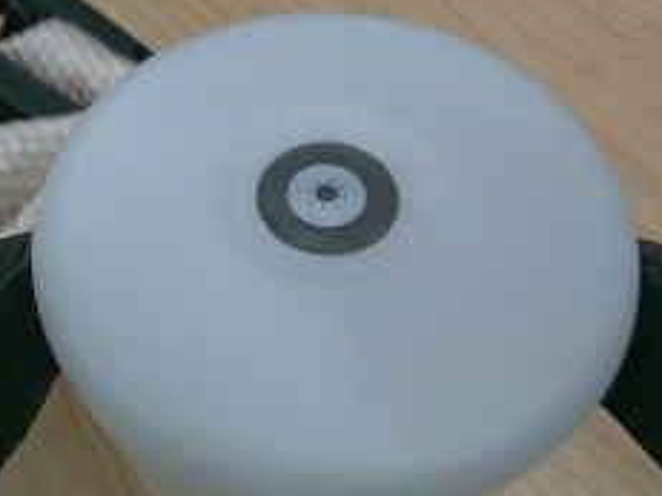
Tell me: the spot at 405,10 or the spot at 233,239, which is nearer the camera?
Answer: the spot at 233,239
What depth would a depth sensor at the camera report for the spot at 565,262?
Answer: 2.8 inches
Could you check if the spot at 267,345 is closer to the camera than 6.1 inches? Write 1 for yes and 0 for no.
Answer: 1
